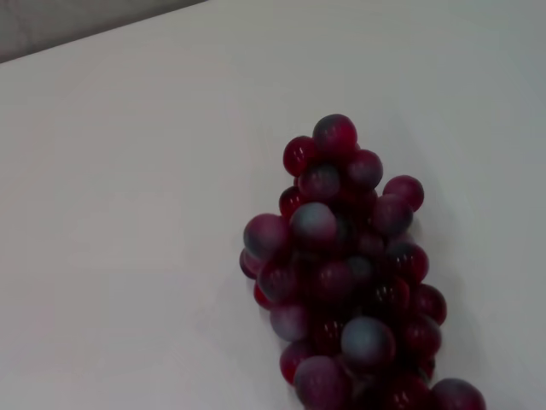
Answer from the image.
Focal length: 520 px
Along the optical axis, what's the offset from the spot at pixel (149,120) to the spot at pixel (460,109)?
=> -5.3 centimeters
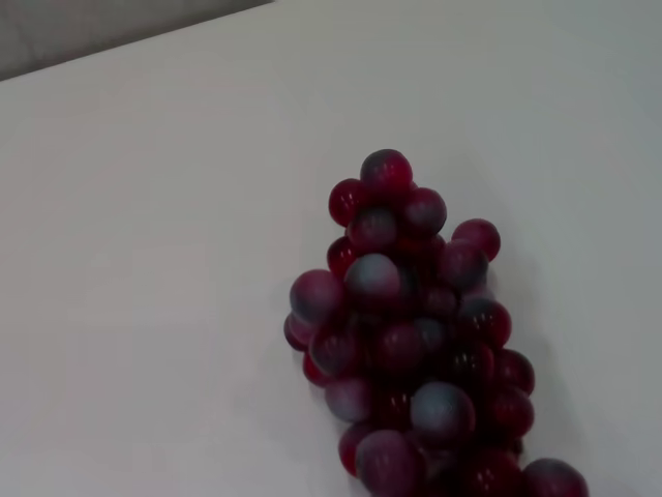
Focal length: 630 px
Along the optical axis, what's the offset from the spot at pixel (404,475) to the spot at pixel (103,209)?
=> 14.8 centimeters
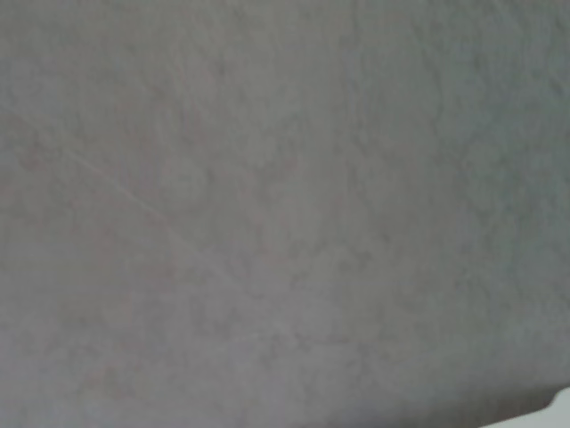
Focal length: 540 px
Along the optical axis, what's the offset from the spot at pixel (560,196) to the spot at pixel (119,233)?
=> -10.6 centimeters
